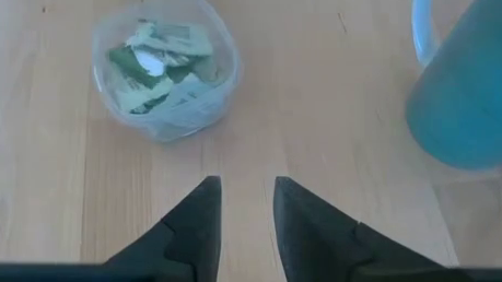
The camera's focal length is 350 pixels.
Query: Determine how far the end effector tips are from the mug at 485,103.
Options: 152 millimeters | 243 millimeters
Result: 152 millimeters
